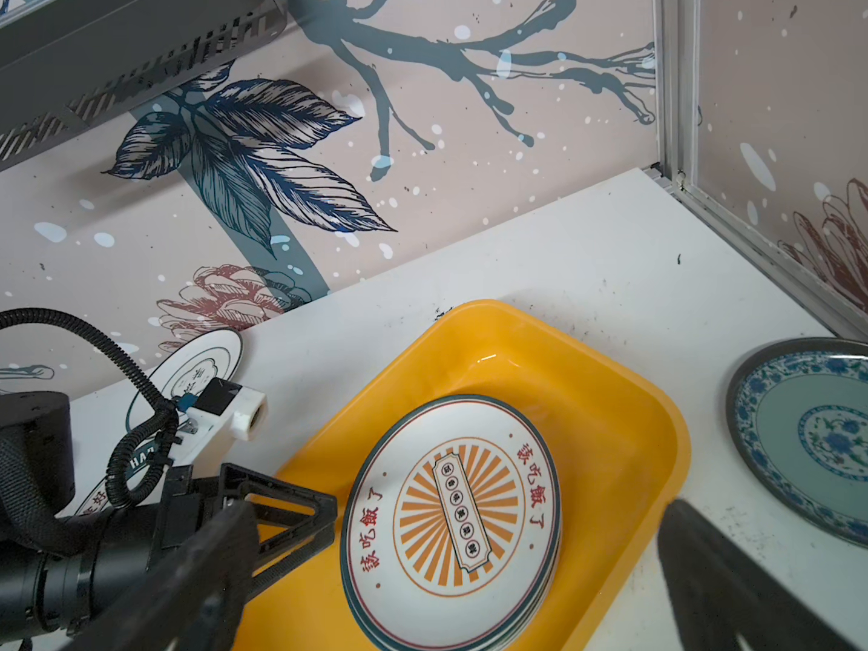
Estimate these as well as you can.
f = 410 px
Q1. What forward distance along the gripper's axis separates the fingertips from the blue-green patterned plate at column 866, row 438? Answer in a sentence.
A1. Ignoring sideways offset, the blue-green patterned plate is ahead of the fingertips along the approach axis by 0.155 m.

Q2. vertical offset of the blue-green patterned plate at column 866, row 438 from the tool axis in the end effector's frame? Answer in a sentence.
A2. The gripper's vertical error to the blue-green patterned plate at column 866, row 438, expressed in its own frame, is 0.131 m down.

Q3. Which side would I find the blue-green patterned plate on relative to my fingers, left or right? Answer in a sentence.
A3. To line up with the blue-green patterned plate, the gripper must shift right.

